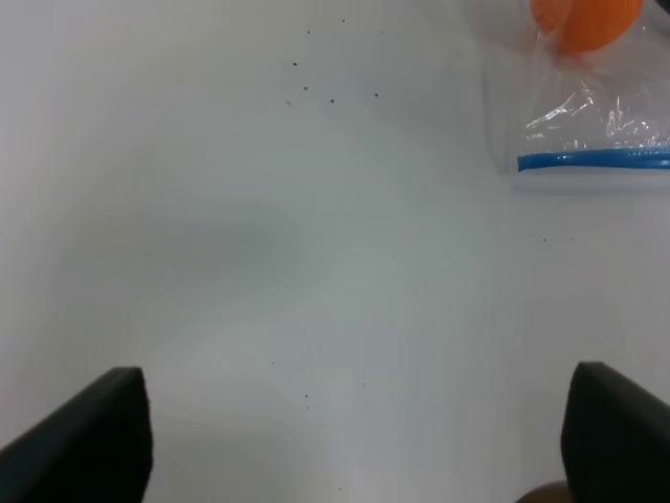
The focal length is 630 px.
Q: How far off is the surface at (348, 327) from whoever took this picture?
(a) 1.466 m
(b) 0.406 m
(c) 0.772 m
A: b
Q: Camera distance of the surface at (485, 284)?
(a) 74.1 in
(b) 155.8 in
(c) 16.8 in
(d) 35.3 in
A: c
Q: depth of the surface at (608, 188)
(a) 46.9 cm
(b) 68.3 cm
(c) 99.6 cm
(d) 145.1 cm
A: a
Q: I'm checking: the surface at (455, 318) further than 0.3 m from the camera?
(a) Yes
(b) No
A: a
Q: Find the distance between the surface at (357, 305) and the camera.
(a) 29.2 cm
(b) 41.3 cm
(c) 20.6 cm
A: b
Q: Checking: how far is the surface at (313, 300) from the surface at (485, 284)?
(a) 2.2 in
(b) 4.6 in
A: b
